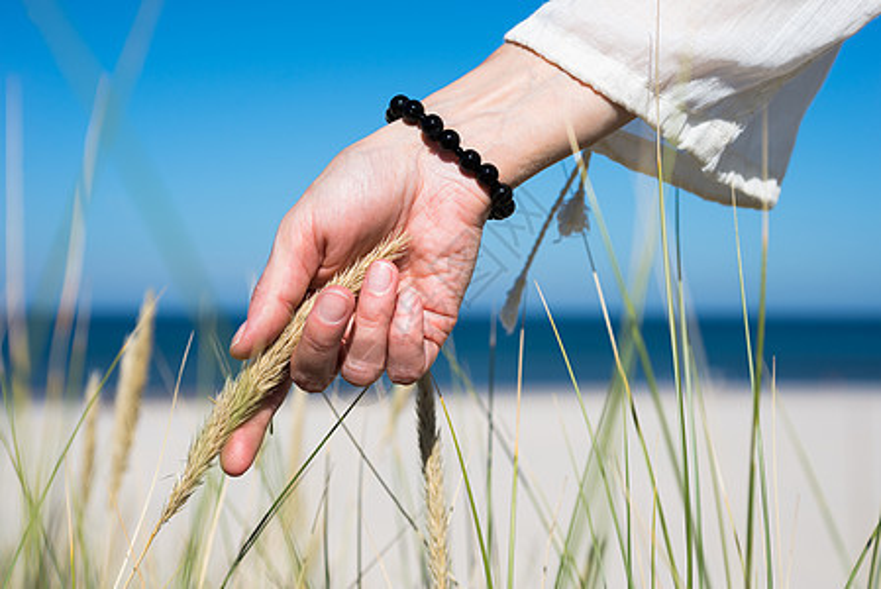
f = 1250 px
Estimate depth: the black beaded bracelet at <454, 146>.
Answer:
I'd say 552 millimetres.
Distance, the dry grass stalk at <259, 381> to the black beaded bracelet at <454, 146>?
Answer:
They're about 158 millimetres apart.
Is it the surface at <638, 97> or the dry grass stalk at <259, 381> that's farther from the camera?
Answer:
the surface at <638, 97>
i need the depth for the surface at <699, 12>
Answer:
520 millimetres, roughly.
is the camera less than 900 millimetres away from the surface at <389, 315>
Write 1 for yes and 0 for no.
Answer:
1
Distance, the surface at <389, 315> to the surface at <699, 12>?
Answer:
About 182 millimetres.
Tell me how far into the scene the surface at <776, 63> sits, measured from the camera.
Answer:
I'd estimate 537 millimetres.
